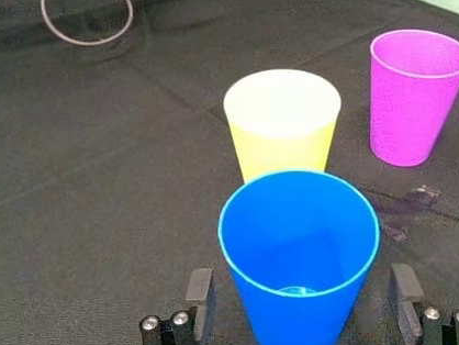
Prompt: Can you tell me which is farther away, the yellow-green cup seen at (281, 111) or the blue cup seen at (298, 230)?
a) the yellow-green cup
b) the blue cup
Response: a

Prompt: gripper aperture needed for the purple cup seen at (415, 118)?
a) 5.3 cm
b) 10.2 cm
Response: a

Prompt: Check the length of the purple cup seen at (415, 118).
a) 9.4 cm
b) 19.1 cm
Response: a

Prompt: Depth estimate for the purple cup seen at (415, 118), please.
a) 27.7 cm
b) 50.4 cm
c) 91.6 cm
d) 166.4 cm
Response: a

